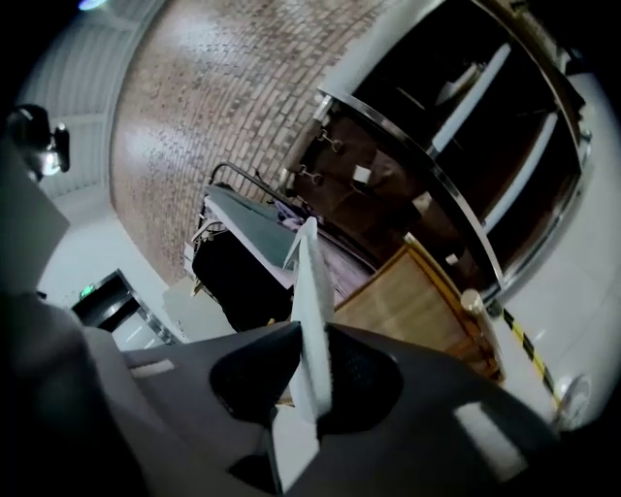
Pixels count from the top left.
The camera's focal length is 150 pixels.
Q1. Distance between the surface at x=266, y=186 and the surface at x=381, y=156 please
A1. The actual distance between the surface at x=266, y=186 and the surface at x=381, y=156 is close to 51.3 cm.

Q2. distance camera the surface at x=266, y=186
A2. Along the camera's viewing axis, the surface at x=266, y=186 is 63.1 cm out.

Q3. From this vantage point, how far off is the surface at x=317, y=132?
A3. The camera sees the surface at x=317, y=132 at a depth of 30.8 cm.

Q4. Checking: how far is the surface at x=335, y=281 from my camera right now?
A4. The range from the camera to the surface at x=335, y=281 is 59.6 cm.

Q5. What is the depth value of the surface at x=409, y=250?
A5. The distance from the camera to the surface at x=409, y=250 is 32.5 cm.

